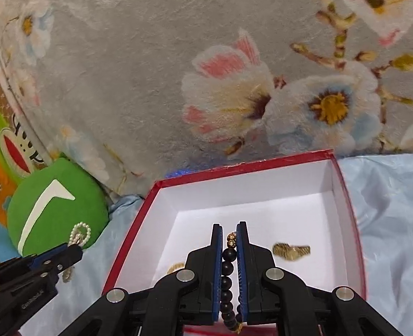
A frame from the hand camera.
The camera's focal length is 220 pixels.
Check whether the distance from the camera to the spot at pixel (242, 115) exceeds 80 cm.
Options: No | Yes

No

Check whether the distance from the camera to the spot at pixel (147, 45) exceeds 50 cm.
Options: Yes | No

No

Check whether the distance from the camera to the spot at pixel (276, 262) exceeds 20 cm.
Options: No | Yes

Yes

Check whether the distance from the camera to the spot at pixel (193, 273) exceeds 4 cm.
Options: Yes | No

Yes

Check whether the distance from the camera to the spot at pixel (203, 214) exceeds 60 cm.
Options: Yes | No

No

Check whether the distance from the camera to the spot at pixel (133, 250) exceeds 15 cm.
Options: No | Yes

Yes

